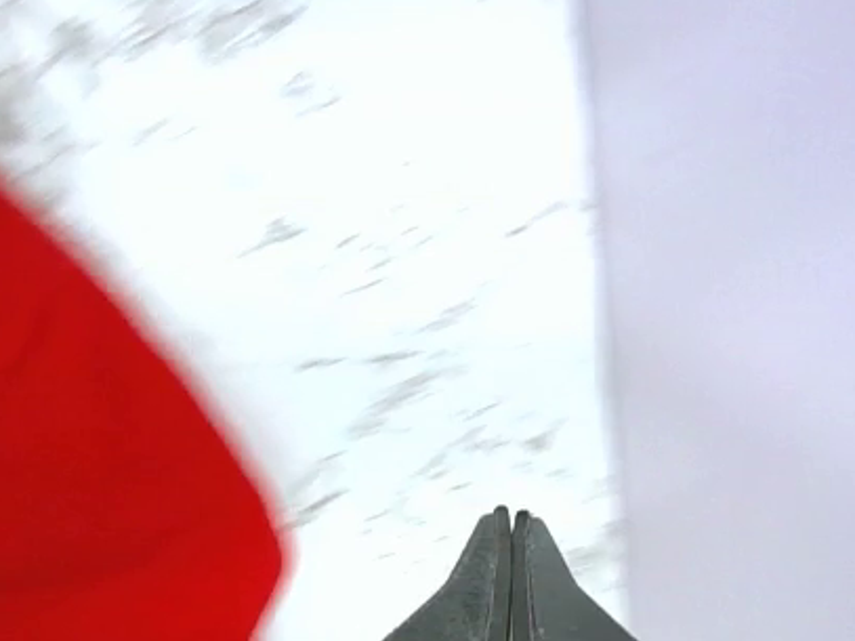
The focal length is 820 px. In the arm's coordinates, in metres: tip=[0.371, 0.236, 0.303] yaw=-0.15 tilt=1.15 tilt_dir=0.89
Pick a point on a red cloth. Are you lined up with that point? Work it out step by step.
Red cloth: at (61, 526)
Going straight down, the gripper lands at: (6, 502)
Gap right in the image ≈ 0.022 m
Gap up in the image ≈ -0.012 m
Image right, in the arm's axes = (cos(yaw), sin(yaw)) = (cos(-0.15), sin(-0.15)) = (0.989, -0.149)
Image up, in the arm's axes = (-sin(yaw), cos(yaw)) = (0.149, 0.989)
Move = gap right * image right + gap up * image up = 0.022 * (0.989, -0.149) + (-0.012) * (0.149, 0.989) = (0.020, -0.015) m
New position = tip + move = (0.371, 0.236) + (0.020, -0.015) = (0.391, 0.221) m
Distance to move = sqrt(0.020^2 + (-0.015)^2) = 0.025 m
Lined up (within 0.02 m)? 0.025 >= 0.02, so no
